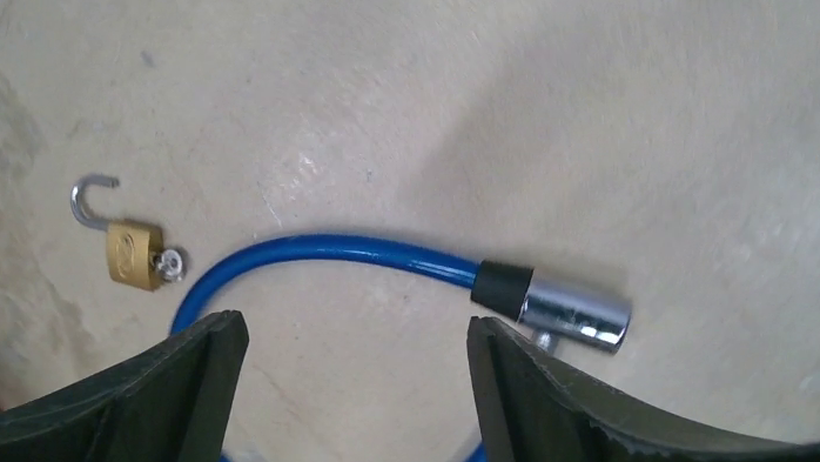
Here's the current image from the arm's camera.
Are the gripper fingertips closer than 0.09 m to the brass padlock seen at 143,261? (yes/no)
No

